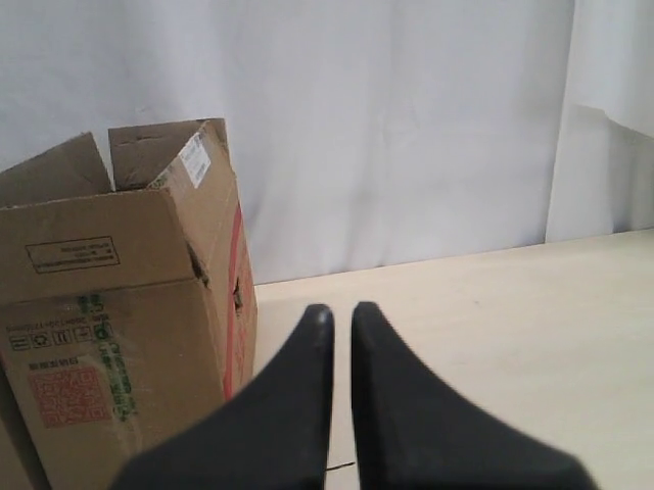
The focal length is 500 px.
How do point <618, 159> and the red-printed carton seen at <124, 338> compare, which is closer to the camera? It may not be in the frame, in which case answer unknown.
Answer: the red-printed carton seen at <124, 338>
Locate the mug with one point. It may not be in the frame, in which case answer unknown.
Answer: unknown
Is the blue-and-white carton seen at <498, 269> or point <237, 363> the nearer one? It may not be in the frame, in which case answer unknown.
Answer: unknown
